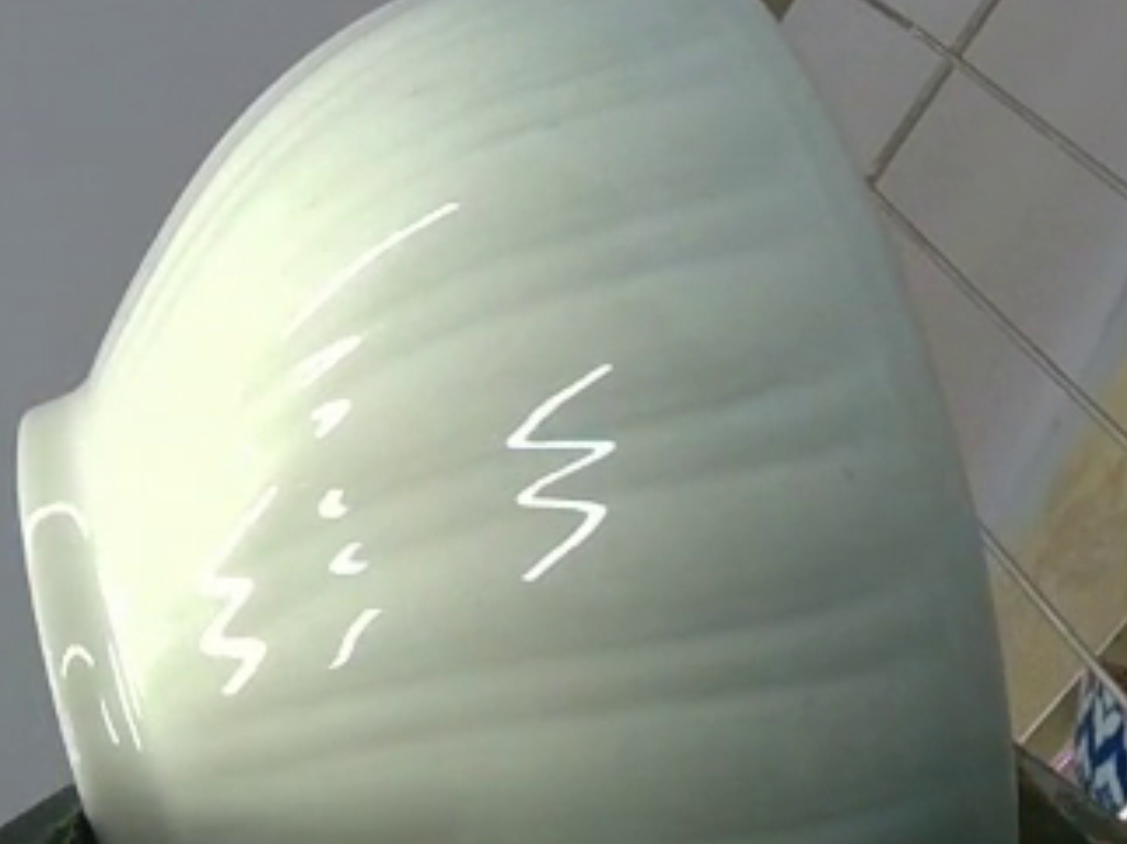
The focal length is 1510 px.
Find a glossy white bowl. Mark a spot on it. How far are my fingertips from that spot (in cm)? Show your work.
Where the fingertips would meet: at (587, 771), depth ≈ 14.8 cm
Glossy white bowl: at (516, 614), depth ≈ 9.9 cm
Ahead = object depth − fingertip depth = 9.9 − 14.8 = -4.9 cm
Right of the fingertips ≈ -0.2 cm
Down from the fingertips ≈ -1.8 cm
Distance = √(ahead² + right² + down²) = √((-4.9)² + (-0.2)² + (-1.8)²) = 5.2 cm
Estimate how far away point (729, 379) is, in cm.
9.8
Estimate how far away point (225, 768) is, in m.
0.106
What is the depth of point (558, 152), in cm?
10.4
